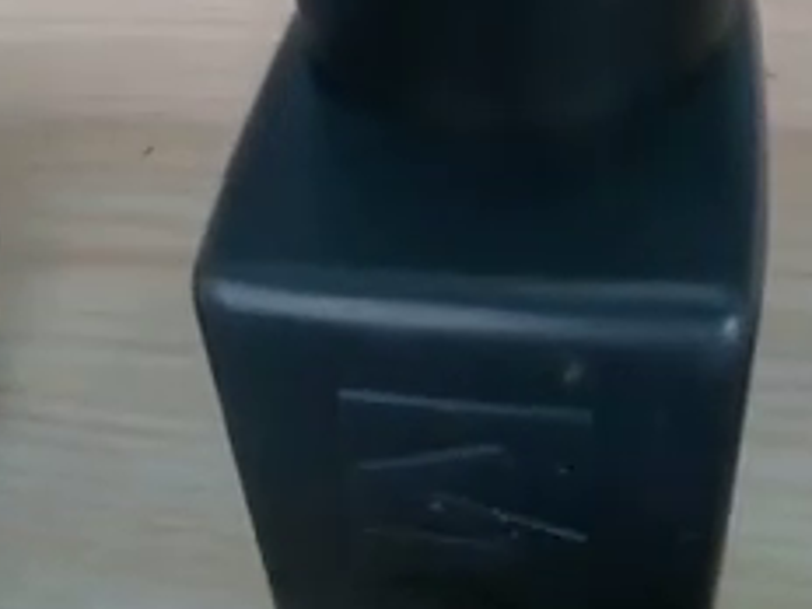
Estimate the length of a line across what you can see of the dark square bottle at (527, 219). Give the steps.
True size ≈ 3.4 cm
Endpoints: (212, 214), (765, 224)
Apparent size = √((765 - 212)² + (224 - 214)²) = 553 px
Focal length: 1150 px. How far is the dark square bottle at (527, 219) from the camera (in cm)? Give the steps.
Distance from the camera = focal length × true size / apparent size = 1150 × 3.4 / 553 = 7.1 cm
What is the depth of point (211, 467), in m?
0.187
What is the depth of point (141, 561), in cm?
17.4
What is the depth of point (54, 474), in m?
0.189
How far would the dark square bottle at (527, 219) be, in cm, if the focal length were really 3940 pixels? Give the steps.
Distance from the camera = focal length × true size / apparent size = 3940 × 3.4 / 553 = 24.2 cm
